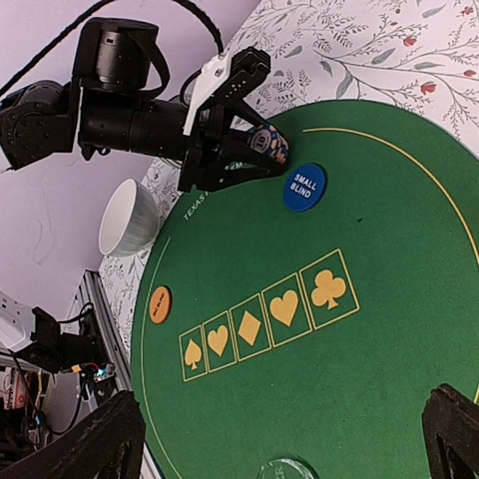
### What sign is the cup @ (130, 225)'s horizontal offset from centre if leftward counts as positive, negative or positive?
positive

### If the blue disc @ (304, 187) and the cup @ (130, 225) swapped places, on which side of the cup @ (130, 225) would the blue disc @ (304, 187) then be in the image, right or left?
left

